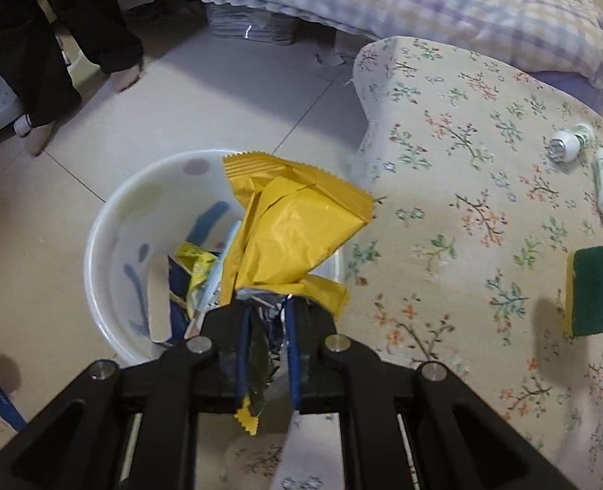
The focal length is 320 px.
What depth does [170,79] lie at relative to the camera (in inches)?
27.43

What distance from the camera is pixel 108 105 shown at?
0.640 m

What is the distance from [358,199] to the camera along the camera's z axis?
111 millimetres

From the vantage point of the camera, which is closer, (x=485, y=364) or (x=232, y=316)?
(x=232, y=316)

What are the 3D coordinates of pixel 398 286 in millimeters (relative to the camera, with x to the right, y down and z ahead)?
(64, 29, 204)

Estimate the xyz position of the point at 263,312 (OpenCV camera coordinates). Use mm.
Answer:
(-12, 22, 102)

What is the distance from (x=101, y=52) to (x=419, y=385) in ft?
3.094

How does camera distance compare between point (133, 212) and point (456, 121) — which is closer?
point (133, 212)

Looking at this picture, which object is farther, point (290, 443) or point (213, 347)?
point (290, 443)

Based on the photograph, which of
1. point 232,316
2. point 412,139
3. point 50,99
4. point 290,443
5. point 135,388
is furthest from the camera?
point 50,99

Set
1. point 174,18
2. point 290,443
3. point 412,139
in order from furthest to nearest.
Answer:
1. point 174,18
2. point 412,139
3. point 290,443

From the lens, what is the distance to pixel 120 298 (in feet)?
0.742

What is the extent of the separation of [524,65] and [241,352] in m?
0.548

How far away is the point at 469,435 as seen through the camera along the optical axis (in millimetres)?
55

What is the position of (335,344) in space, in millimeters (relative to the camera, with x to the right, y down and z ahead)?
(9, 27, 81)

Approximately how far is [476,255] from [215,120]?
0.613 m

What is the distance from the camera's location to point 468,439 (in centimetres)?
5.5

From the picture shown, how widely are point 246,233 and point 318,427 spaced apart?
0.422 ft

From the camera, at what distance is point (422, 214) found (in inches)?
9.00

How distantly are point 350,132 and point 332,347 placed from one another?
67.0cm

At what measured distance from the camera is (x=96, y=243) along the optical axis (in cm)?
19.2

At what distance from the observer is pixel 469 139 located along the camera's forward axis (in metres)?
0.265

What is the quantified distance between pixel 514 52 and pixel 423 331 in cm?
44.5
